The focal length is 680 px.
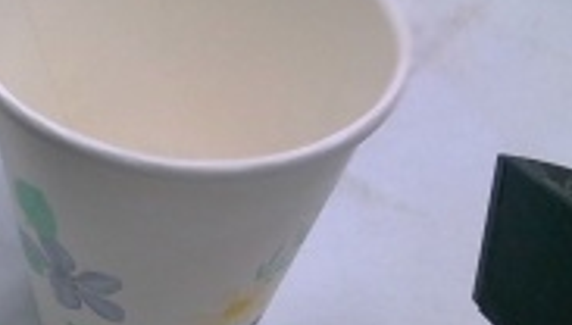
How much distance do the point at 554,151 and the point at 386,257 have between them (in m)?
0.08

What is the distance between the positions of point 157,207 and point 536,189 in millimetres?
49

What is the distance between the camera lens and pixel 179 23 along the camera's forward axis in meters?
0.14

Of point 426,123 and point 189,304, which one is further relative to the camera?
point 426,123

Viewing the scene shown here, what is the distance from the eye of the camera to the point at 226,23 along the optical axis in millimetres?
138

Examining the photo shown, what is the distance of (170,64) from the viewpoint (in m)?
0.14

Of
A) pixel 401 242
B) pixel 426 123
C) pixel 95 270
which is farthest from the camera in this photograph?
pixel 426 123

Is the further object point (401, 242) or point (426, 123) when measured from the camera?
point (426, 123)

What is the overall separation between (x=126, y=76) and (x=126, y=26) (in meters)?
0.01

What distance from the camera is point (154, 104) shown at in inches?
5.75

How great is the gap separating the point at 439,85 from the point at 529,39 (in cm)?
5.8

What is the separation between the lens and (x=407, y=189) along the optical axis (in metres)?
0.21

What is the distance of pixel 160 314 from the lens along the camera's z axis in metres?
0.11

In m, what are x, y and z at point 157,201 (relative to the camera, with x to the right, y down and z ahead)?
(-0.017, 0.005, 0.087)

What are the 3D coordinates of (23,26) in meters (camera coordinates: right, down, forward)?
(-0.047, -0.025, 0.117)

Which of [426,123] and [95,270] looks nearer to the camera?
[95,270]

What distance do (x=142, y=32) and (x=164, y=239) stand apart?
0.192 feet

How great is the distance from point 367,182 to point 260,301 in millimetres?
86

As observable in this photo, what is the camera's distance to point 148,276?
0.10m

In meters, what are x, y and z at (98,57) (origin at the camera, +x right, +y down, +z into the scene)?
(-0.038, -0.022, 0.135)

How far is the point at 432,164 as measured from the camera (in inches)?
8.62

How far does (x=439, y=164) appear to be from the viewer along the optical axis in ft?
0.72

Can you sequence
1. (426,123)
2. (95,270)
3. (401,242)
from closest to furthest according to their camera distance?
(95,270), (401,242), (426,123)
